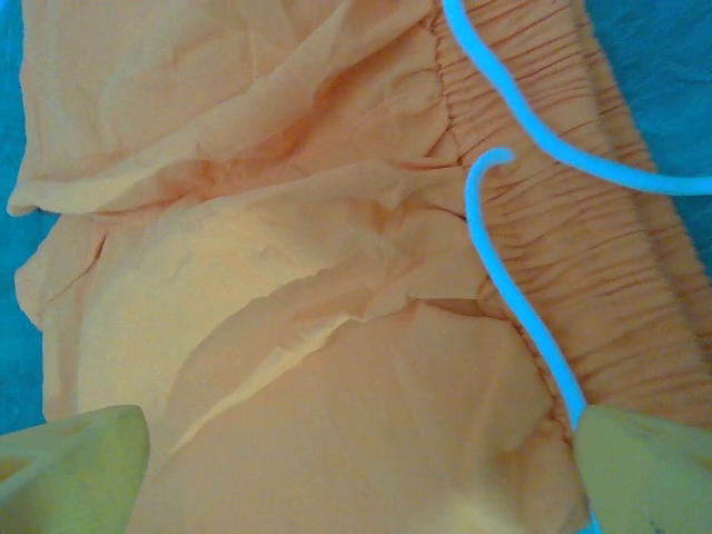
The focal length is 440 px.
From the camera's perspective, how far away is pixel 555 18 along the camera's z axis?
0.122 meters

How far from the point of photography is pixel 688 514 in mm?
62

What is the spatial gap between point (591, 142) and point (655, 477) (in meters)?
0.084

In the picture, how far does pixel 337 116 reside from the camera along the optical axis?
0.564 ft

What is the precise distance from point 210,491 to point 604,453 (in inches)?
8.98

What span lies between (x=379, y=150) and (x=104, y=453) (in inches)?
4.87

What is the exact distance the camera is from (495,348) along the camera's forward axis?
13.8cm

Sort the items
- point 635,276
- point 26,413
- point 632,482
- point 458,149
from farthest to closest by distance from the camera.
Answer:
point 26,413
point 458,149
point 635,276
point 632,482

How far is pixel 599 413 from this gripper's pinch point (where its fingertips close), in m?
0.048

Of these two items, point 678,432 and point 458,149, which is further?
point 458,149

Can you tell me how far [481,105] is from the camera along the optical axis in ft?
0.443

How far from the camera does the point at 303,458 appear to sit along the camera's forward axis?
7.81 inches

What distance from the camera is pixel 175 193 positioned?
0.761 ft

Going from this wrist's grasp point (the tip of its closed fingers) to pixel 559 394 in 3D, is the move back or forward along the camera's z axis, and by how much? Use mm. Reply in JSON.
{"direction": "forward", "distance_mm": 33}

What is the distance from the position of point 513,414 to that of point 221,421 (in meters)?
0.166

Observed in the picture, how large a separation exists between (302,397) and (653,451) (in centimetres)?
15.3

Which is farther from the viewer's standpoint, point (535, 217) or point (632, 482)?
point (535, 217)

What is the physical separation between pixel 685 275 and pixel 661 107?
0.047 metres

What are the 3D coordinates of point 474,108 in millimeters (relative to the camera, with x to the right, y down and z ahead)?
(36, -49, 137)

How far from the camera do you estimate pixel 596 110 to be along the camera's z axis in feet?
0.384

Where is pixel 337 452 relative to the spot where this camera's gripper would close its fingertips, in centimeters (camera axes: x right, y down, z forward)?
(-1.0, 4.6, 9.2)

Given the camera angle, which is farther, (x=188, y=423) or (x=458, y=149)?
(x=188, y=423)

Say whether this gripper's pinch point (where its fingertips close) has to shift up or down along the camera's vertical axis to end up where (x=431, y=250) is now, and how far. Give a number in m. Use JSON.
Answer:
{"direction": "up", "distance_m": 0.039}

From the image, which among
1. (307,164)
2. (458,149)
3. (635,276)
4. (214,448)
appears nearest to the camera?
(635,276)

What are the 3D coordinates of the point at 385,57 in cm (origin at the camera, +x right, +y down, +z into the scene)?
(0.9, -7.3, 15.4)

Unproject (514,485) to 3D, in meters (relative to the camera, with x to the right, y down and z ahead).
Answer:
(0.047, 0.068, 0.131)

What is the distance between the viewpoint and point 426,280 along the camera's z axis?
148mm
